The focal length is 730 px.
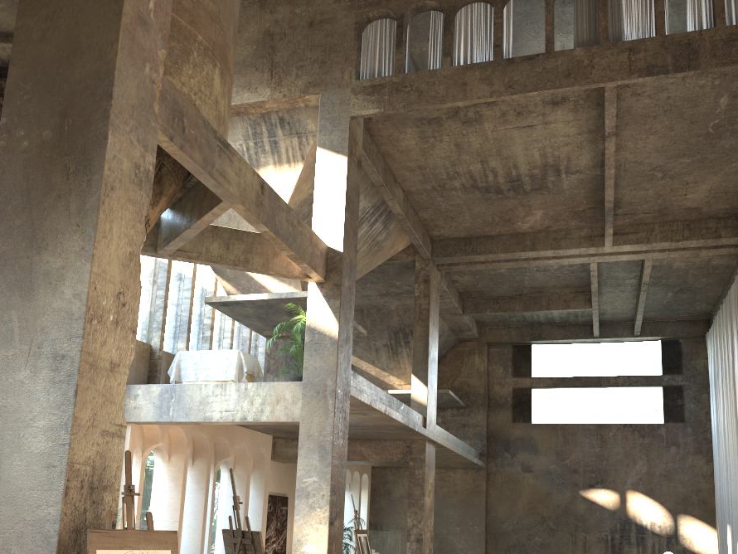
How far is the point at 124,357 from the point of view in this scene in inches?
228

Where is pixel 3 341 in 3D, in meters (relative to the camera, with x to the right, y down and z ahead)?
(-2.79, 0.49, 5.57)

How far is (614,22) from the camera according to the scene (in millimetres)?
12972

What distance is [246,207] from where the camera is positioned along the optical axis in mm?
9998

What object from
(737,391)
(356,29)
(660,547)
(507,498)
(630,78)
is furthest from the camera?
(507,498)

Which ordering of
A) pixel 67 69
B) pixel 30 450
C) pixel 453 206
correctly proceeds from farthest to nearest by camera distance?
pixel 453 206 > pixel 67 69 > pixel 30 450

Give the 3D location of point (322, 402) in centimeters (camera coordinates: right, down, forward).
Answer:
(-77, 208, 1196)

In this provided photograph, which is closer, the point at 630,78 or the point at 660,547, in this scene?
the point at 630,78

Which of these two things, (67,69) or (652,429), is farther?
(652,429)

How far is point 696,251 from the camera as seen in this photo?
18.9 meters

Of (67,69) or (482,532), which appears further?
(482,532)

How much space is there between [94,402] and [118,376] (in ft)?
1.14

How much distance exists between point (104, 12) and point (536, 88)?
810 cm

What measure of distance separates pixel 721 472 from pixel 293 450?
1372 centimetres

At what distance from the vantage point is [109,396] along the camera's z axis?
5.55m

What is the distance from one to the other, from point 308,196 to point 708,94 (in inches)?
304

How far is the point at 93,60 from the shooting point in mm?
6179

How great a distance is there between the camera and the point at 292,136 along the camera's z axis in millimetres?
14704

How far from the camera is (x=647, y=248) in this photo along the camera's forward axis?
1882 cm

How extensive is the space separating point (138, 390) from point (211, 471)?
4.23 m

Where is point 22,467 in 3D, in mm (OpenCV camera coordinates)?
(-2505, 1369, 5153)

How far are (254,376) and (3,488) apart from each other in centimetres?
931

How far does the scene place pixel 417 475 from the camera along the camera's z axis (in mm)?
18323
